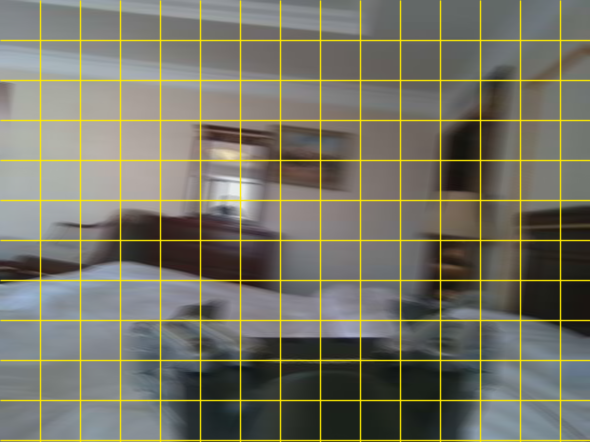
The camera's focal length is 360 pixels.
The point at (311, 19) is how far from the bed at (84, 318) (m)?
2.65
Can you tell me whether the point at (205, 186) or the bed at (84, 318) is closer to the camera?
bed at (84, 318)
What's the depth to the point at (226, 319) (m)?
1.04
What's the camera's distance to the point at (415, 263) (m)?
3.59
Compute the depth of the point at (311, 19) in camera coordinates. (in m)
2.73
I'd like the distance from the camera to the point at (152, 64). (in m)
3.83
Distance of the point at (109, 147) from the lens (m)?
3.87
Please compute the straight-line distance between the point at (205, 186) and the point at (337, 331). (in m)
2.92
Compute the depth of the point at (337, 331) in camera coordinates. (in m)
1.11
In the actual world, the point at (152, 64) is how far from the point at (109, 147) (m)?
1.00
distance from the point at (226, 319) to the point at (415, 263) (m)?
2.92
